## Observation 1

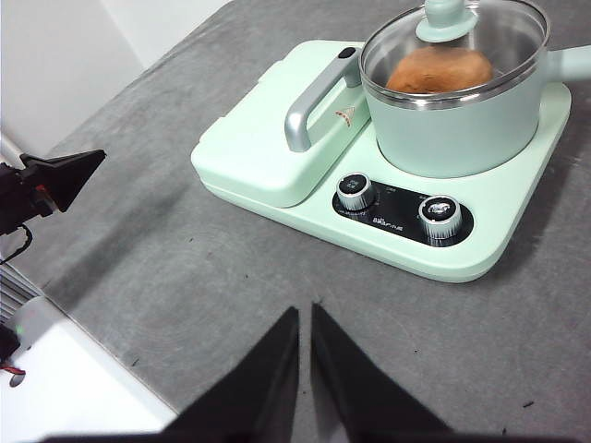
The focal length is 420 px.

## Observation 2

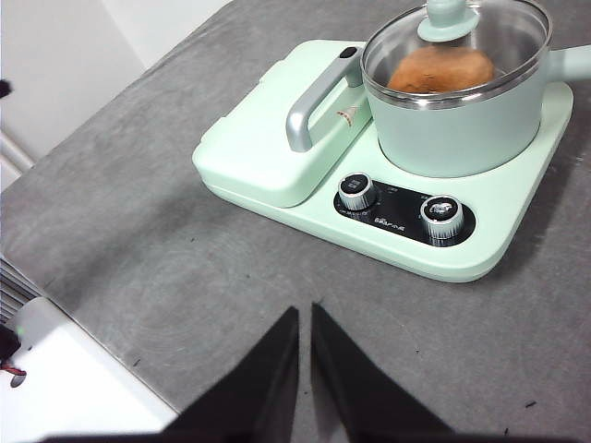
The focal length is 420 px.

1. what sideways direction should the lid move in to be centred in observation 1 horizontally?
left
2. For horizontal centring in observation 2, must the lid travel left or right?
left
